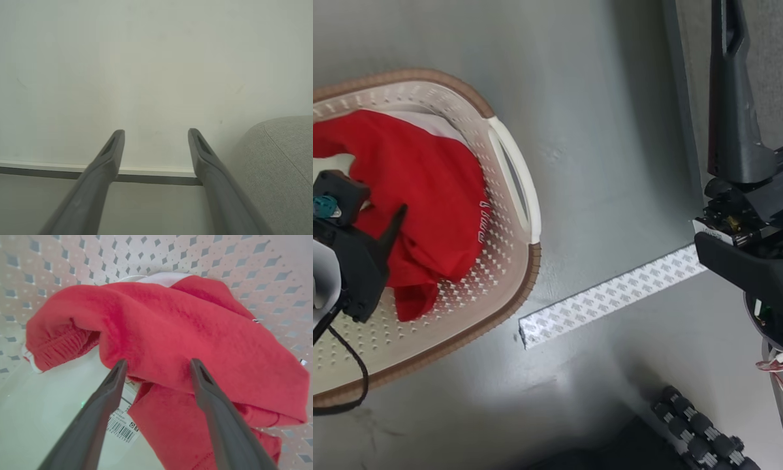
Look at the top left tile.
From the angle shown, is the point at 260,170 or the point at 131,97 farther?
the point at 131,97

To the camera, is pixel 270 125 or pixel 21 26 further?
pixel 21 26

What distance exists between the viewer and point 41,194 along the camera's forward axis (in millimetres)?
515

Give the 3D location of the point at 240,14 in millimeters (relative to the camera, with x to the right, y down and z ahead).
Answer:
(162, -199, 313)

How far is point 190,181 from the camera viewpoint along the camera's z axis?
0.516m

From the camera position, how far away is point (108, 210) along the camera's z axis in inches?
18.00

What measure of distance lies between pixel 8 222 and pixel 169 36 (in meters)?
0.657

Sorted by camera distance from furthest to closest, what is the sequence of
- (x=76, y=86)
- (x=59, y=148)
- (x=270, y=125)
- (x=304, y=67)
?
1. (x=59, y=148)
2. (x=76, y=86)
3. (x=304, y=67)
4. (x=270, y=125)

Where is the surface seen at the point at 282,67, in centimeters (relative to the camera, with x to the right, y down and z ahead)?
(27.4, -10.8, 33.8)

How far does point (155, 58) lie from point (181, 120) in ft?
0.537

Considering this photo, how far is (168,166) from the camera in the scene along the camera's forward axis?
0.503m

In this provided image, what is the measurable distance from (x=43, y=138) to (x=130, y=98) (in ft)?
1.084

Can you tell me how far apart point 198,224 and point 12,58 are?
64.8cm

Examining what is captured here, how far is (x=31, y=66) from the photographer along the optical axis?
16.27 inches

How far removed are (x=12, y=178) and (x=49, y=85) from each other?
0.426m

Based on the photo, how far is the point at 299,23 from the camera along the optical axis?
0.991 feet

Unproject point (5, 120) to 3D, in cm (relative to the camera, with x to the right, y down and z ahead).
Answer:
(-46.8, 0.9, 49.8)

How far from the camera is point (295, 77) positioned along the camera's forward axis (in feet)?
1.124

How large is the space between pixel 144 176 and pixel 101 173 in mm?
489

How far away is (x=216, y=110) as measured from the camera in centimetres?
39.9

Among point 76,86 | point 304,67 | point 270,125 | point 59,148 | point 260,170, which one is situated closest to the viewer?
point 260,170

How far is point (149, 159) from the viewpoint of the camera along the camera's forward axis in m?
0.499
